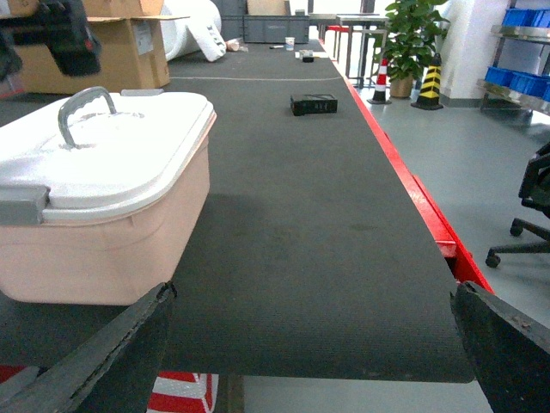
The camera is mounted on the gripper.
How much larger is the depth of pixel (39, 207) than that of pixel (491, 308)? Use inches. No need to be exact.
7in

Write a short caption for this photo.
A pale bin with a white lid sits on a long dark work surface with red edging.

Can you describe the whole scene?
A long, dark surface with a red edge runs away from the camera, holding a pale bin with a white lid, a cardboard box and a small black object. To the right is a grey floor with striped safety posts or cones, a leafy plant, part of a wheeled chair and shelves of blue bins. Dark gripper fingers show at the bottom corners of the view.

Tell me the distance from the viewpoint to the box located at (104, 216). Use inches. No need to be exact.
11in

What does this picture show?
It shows a long dark surface in an indoor workspace, with a lidded plastic bin on the left and a small black object further back.

